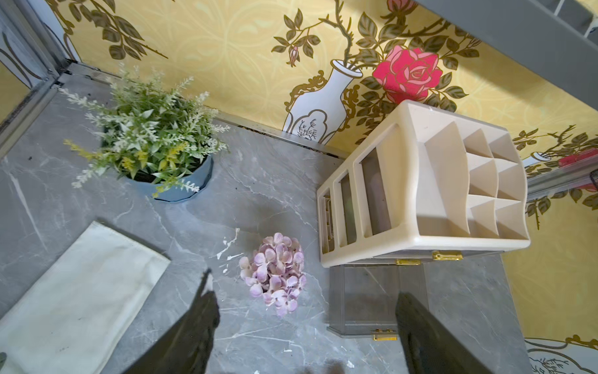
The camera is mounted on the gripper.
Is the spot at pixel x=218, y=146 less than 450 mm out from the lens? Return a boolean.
true

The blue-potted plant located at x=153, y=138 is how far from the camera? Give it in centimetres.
Around 24.6 cm.

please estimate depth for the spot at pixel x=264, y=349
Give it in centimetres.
That's 36.9 cm.

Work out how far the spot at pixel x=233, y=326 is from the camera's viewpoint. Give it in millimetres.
368 mm.

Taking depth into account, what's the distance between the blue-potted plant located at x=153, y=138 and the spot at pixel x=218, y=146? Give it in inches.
Best guess: 2.8 in.

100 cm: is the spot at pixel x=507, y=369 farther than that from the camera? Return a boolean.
false

